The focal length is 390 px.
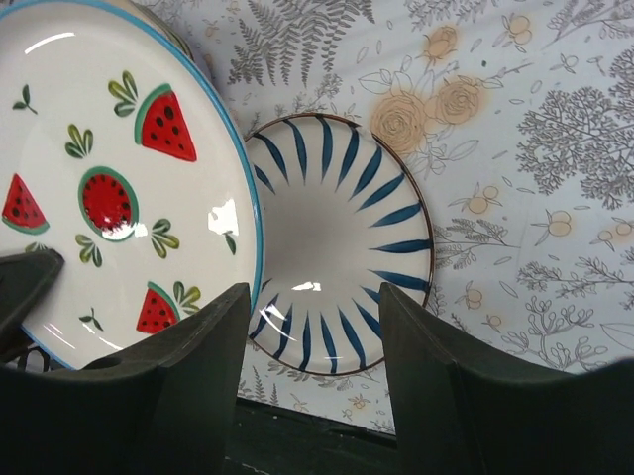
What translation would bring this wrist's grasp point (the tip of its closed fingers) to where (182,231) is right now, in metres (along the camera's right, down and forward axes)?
(-0.066, -0.025, 0.046)

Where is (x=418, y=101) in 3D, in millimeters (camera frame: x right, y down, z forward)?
(68, -94, 260)

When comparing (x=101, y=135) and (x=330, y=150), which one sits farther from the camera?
(x=330, y=150)

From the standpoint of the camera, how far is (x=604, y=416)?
37 millimetres

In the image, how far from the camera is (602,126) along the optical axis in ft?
0.690

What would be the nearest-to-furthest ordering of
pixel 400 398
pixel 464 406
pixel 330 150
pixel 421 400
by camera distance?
pixel 464 406
pixel 421 400
pixel 400 398
pixel 330 150

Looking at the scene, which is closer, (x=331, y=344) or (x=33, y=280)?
(x=33, y=280)

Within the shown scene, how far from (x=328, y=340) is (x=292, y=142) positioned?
16.0 cm

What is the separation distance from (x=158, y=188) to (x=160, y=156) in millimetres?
16

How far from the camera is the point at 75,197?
21.7 centimetres

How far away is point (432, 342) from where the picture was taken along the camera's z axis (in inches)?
3.49

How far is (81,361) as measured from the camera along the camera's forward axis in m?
0.234

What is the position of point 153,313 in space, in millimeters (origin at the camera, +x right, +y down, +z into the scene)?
(-93, 40, 218)

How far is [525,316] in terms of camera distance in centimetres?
24.3

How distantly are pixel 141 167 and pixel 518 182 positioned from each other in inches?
8.46

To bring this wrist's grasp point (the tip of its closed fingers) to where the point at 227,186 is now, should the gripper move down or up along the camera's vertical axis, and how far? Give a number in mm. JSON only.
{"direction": "up", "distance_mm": 44}

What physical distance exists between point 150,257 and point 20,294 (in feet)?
0.309

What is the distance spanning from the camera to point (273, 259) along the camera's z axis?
0.333 metres

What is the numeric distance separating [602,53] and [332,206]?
0.601 ft

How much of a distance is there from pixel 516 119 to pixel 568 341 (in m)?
0.138

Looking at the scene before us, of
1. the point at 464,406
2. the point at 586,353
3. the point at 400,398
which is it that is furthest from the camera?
the point at 586,353

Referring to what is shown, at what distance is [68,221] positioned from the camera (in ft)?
0.733

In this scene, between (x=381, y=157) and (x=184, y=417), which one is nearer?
(x=184, y=417)

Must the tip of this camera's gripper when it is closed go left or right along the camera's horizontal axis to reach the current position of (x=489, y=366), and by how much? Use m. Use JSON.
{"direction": "right", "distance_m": 0.034}

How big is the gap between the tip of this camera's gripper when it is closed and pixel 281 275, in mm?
183

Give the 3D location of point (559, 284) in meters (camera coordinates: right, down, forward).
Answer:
(0.145, 0.026, 0.231)

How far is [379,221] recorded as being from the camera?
0.908 feet
